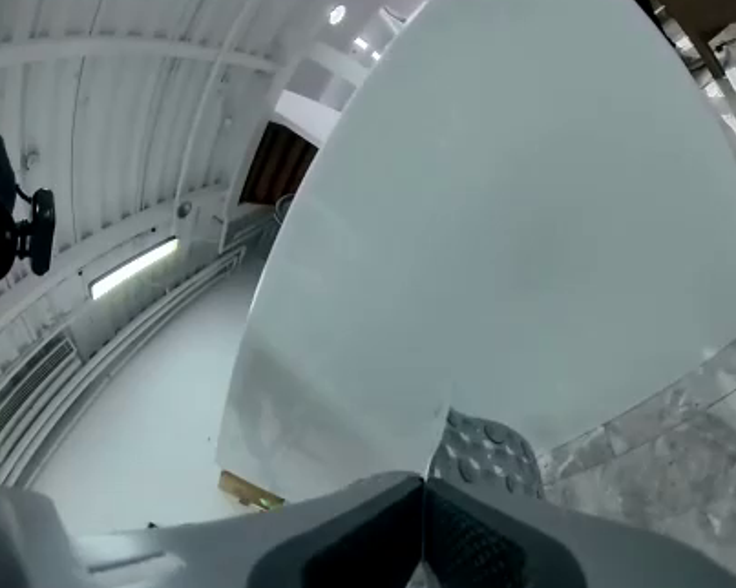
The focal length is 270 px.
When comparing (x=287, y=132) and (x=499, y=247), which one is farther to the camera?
(x=287, y=132)

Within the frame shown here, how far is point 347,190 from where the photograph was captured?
0.962 ft

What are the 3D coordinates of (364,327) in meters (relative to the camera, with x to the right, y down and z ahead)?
(-0.006, 0.045, 0.374)

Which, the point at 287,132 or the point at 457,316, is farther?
the point at 287,132

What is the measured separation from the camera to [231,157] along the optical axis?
347.3cm

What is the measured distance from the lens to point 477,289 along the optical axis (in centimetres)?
30.3

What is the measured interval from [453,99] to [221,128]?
375.9 centimetres

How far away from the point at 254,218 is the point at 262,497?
422.0 cm

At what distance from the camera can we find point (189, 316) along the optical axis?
394.4 centimetres

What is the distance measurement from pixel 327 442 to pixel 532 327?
49.1cm

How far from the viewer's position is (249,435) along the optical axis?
0.646 metres

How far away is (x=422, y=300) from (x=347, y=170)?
16.6 centimetres

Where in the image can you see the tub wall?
(514, 198)

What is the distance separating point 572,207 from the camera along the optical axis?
0.234 m

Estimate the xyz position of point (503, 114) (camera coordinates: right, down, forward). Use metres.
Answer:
(0.114, -0.172, 0.221)

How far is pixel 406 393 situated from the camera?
41.6cm

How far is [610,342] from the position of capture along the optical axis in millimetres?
275

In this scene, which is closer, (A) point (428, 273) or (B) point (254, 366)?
(A) point (428, 273)
